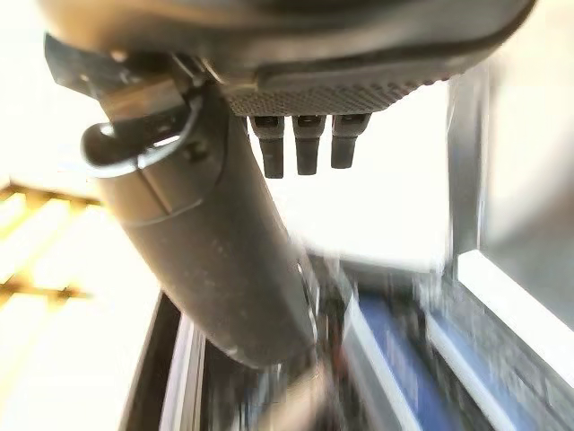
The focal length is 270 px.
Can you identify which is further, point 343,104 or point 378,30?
point 343,104

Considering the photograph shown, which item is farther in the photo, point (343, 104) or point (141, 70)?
point (343, 104)

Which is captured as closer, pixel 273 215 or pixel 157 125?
pixel 157 125

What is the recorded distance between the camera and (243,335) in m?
0.085

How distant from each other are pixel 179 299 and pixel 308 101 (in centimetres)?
6.6

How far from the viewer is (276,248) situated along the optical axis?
0.078 metres

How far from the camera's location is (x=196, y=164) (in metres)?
0.053

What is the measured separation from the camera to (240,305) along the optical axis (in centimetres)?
7.6

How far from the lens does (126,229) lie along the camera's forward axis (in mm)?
63

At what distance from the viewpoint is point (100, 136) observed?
56 millimetres

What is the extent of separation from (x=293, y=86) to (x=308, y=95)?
0.014m

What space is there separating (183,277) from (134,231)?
0.016 m

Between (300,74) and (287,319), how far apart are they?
7.0 cm

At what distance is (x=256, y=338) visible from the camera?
0.087 m

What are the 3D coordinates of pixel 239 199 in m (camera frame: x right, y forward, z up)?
(-0.011, 0.062, 0.005)

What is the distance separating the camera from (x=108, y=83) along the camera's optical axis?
4.8cm

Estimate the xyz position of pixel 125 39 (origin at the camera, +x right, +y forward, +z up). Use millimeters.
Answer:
(-24, 40, 28)

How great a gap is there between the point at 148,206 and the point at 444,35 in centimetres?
6.1

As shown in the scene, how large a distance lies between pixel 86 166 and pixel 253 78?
0.125 ft

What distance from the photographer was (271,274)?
0.253 feet

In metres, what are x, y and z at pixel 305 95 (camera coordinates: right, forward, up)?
(0.005, 0.067, 0.032)
